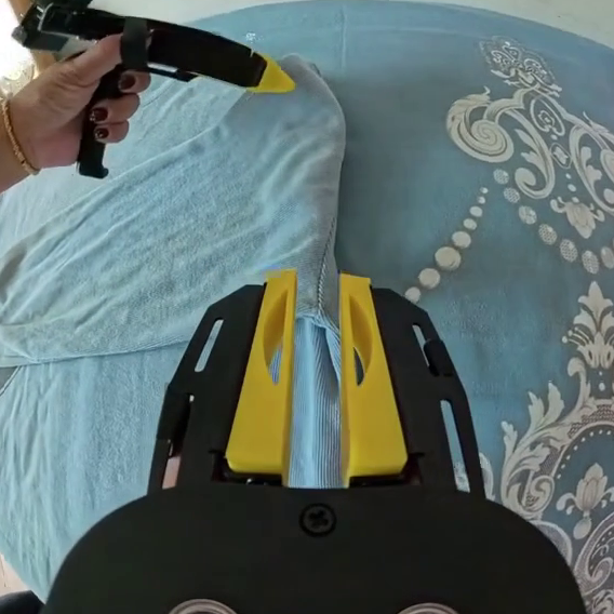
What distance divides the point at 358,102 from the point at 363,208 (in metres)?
0.157

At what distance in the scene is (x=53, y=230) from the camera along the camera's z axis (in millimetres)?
346

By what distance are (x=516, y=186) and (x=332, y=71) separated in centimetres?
27.9

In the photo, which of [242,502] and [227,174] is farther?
[227,174]

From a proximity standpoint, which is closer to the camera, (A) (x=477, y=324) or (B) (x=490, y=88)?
(A) (x=477, y=324)

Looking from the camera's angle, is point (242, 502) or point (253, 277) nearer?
point (242, 502)

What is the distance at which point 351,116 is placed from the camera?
0.307 metres

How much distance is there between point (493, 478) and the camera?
193 millimetres

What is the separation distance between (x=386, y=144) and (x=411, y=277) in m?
0.155

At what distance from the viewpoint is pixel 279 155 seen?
29.7 cm

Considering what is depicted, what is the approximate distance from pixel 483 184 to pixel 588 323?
0.173 metres

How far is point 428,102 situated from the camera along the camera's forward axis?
0.296m

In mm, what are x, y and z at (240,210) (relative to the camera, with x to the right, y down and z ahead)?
(-68, -96, 290)

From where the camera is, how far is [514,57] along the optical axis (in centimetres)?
30.0

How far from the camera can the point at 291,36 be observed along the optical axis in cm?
36.9

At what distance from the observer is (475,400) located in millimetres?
212

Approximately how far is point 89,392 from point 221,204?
0.816 ft

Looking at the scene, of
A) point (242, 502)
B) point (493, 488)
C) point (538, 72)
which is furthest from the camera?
point (538, 72)

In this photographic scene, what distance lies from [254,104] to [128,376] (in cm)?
33.6

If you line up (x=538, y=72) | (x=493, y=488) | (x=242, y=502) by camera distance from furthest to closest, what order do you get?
(x=538, y=72), (x=493, y=488), (x=242, y=502)

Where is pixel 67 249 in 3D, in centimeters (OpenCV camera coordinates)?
(-32.3, -7.1, 33.2)

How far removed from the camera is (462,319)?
232mm

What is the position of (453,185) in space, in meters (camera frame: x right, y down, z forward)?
(0.145, -0.119, 0.264)
